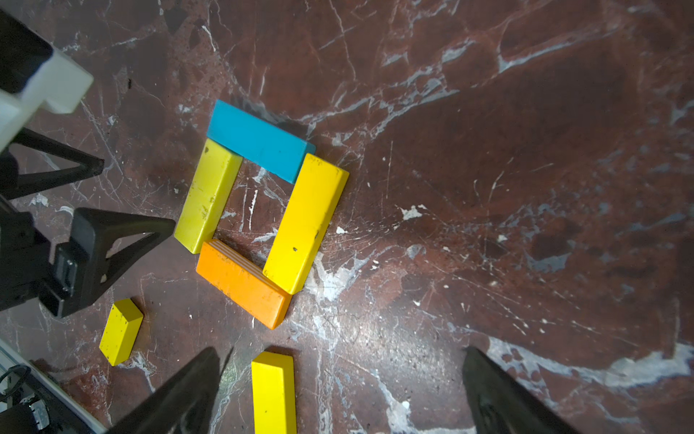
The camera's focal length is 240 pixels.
Input: To aim at the stem yellow block located at <271, 366>, must I shift up or down in what my camera sees?
Output: Move the hand down.
Input: What's the forward offset of the blue block located at <275, 149> from the fingertips along the tool axis? No need to be exact.
Output: Approximately 5 inches.
Input: displacement to the yellow side block located at <220, 163>, fingertip origin, gripper axes
No need to be exact.
Output: Go 4 inches left, 1 inch up and 5 inches forward.
Input: In the gripper's frame of reference, is the blue block located at <275, 149> up or down from the jaws' axis, and how much? No need to be exact.
Output: Target offset 2 inches up.
Input: does the tool need to go right to center on the stem yellow block located at <271, 366>
Output: Nope
